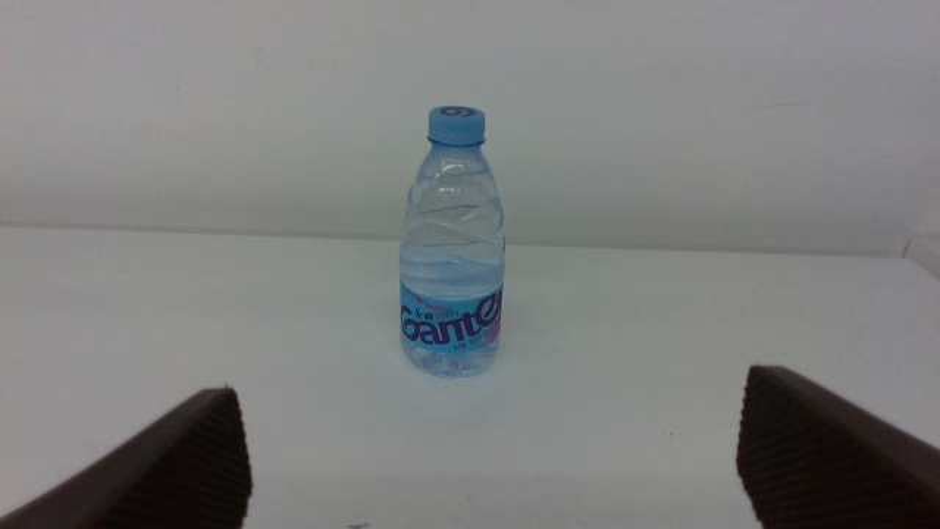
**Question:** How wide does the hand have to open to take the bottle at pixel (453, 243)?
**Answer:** About 0.062m

